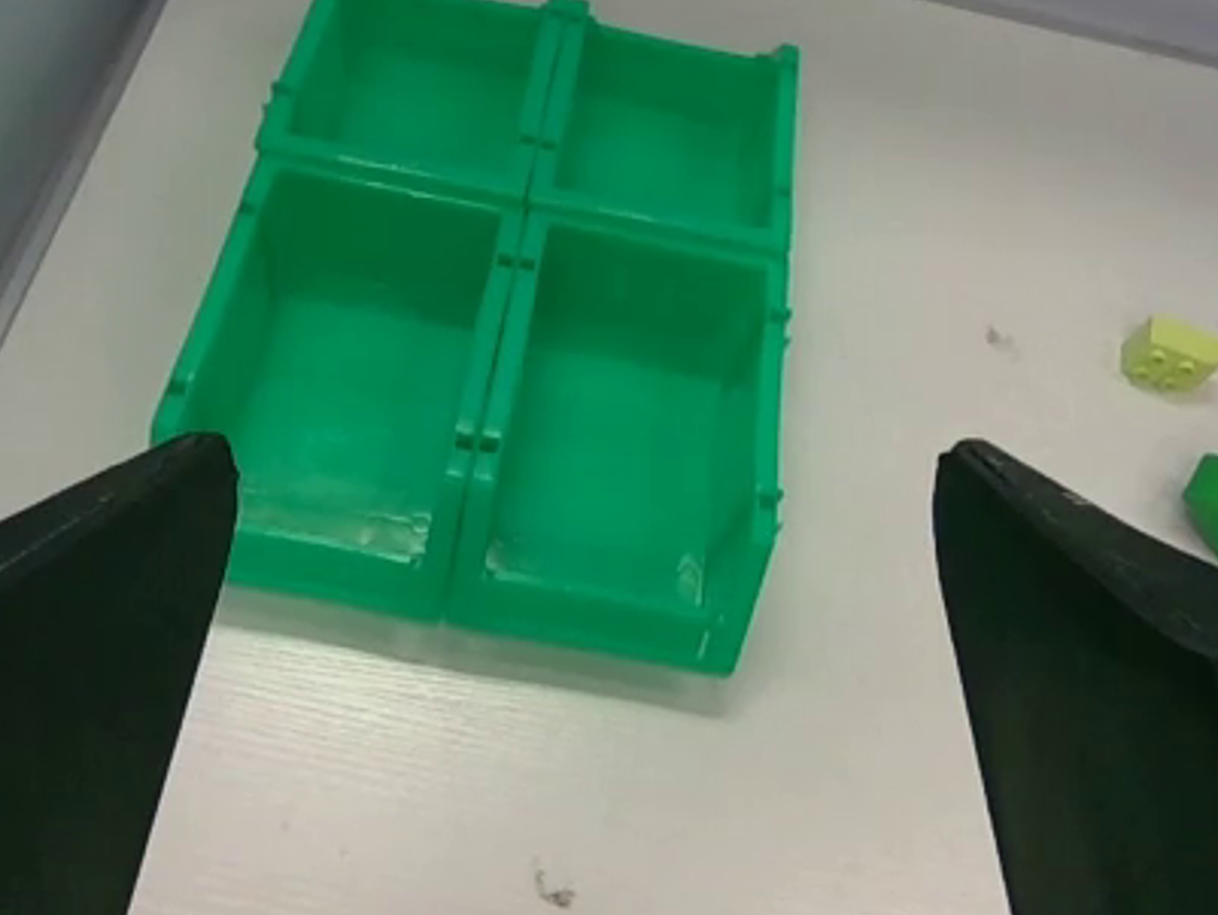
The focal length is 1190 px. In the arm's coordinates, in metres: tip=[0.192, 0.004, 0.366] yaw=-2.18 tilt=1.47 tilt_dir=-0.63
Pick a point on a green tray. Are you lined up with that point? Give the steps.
Green tray: pixel (338, 354)
Where the gripper would land if lowered straight down: (440, 892)
Offset right in the image ≈ -0.067 m
Offset up in the image ≈ 0.227 m
Image right, in the arm's axes = (cos(yaw), sin(yaw)) = (cos(-2.18), sin(-2.18)) = (-0.572, -0.820)
Image up, in the arm's axes = (-sin(yaw), cos(yaw)) = (0.820, -0.572)
Move = offset right * image right + offset up * image up = -0.067 * (-0.572, -0.820) + 0.227 * (0.820, -0.572) = (0.224, -0.075) m
Target = tip + move = (0.192, 0.004) + (0.224, -0.075) = (0.416, -0.071) m
Distance to move = sqrt(0.224^2 + (-0.075)^2) = 0.236 m
Lined up (within 0.02 m)? 0.236 >= 0.02, so no
